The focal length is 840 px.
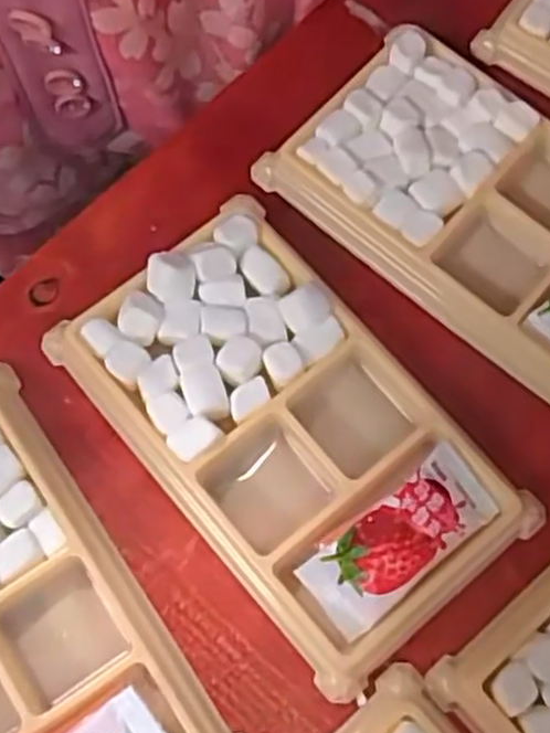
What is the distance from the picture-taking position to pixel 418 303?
264 millimetres

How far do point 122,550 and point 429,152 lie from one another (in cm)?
15.5

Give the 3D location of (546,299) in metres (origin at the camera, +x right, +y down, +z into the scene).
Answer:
(0.083, -0.020, 0.253)

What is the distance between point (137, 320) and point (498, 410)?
4.45 inches

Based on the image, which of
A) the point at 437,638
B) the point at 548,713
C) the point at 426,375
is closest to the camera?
the point at 548,713

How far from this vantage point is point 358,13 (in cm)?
30.4

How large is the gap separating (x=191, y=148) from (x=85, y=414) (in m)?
0.097

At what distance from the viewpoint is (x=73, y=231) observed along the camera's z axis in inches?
10.83

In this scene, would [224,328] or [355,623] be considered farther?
[224,328]

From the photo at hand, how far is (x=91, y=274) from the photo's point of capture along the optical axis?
271mm

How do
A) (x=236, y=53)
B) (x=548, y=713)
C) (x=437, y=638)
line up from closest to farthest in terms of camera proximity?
(x=548, y=713)
(x=437, y=638)
(x=236, y=53)

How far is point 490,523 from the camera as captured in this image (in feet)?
0.774

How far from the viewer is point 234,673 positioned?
0.746ft

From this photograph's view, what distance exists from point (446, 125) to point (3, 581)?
19.4 cm

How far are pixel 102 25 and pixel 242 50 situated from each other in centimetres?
5.3

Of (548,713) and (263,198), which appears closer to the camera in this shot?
(548,713)

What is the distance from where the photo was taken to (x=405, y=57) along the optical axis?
281mm

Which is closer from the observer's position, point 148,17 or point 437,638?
point 437,638

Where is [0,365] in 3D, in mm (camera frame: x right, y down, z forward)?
(-83, 0, 259)

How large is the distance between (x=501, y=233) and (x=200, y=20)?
0.408 feet

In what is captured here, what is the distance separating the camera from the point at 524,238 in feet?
0.871

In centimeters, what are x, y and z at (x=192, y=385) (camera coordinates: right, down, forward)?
(-2.4, 0.6, 24.4)

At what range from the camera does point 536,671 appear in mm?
212
